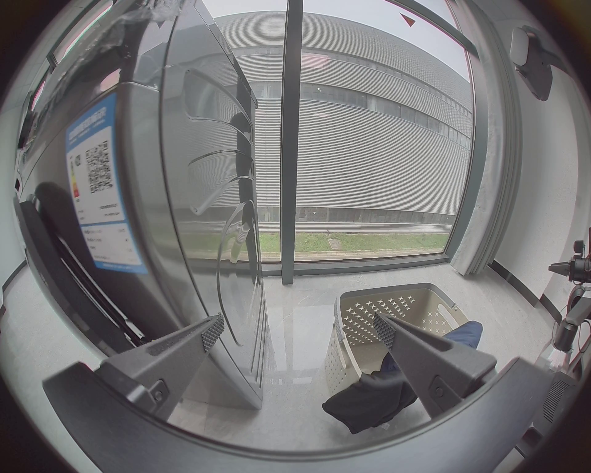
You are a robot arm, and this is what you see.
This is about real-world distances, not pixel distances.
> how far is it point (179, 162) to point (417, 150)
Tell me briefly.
About 120.4 cm apart.
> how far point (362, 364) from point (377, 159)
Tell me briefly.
Roughly 100.8 cm in a straight line.
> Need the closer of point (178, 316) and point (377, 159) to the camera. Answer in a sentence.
Point (178, 316) is nearer.
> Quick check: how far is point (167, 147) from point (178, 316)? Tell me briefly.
roughly 12.7 cm
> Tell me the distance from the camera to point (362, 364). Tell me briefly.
Close to 48.6 cm.
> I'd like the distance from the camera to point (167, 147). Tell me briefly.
Roughly 8.1 cm.
